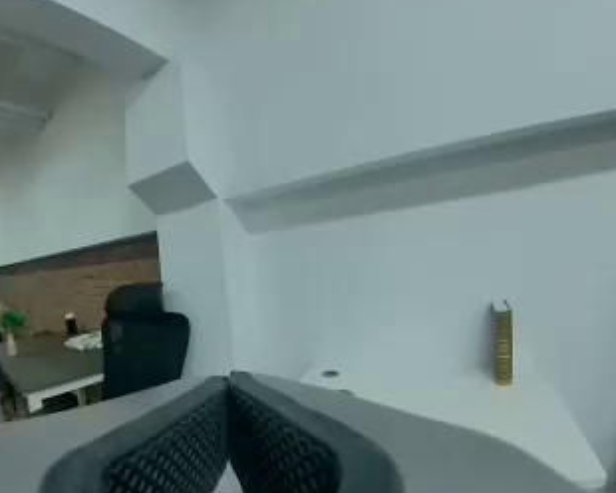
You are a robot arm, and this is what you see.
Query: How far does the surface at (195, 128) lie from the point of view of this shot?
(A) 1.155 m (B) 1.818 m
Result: (A)
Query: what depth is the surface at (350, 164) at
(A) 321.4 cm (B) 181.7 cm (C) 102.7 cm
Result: (C)
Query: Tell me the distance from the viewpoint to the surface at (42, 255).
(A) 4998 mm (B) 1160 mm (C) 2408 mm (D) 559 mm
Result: (C)
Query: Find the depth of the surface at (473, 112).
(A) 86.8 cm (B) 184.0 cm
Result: (A)
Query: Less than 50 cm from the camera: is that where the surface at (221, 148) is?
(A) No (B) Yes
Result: (A)
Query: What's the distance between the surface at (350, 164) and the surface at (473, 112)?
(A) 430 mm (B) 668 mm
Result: (A)
